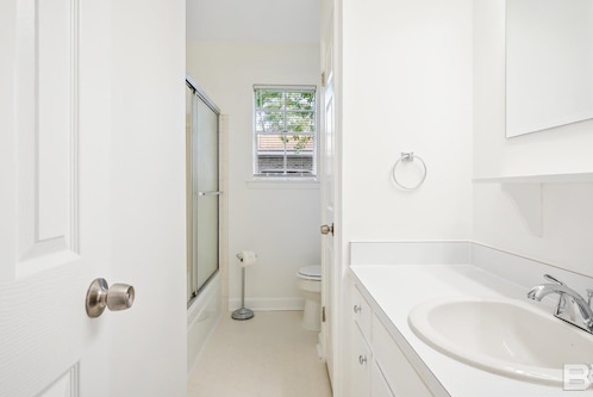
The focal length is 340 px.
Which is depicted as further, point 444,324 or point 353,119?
point 353,119

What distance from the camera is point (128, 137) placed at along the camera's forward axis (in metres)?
1.01

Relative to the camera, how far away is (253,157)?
3.26m

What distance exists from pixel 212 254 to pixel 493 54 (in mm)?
2458

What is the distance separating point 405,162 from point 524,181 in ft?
1.75

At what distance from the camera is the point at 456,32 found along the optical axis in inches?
57.7

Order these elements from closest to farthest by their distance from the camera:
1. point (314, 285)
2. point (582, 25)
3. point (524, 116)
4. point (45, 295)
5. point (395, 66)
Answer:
point (45, 295)
point (582, 25)
point (524, 116)
point (395, 66)
point (314, 285)

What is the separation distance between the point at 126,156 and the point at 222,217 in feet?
7.41

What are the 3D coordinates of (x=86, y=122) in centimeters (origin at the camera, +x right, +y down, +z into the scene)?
(-37, -14, 61)

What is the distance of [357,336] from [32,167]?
4.08 ft

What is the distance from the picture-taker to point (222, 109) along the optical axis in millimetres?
3196

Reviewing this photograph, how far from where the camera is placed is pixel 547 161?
108cm

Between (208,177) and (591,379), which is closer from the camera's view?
(591,379)

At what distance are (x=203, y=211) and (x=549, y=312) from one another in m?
2.26

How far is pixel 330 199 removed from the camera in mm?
1970

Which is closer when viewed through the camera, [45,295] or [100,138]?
[45,295]

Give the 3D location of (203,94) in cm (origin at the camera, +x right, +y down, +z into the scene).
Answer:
(-70, -78, 255)

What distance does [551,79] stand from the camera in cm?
106

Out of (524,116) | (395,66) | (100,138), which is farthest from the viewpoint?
(395,66)

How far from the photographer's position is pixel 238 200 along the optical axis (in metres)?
3.24

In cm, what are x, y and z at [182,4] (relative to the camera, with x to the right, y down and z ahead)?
(-49, -83, 145)

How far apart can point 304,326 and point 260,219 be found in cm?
102

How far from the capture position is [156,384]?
1250 millimetres
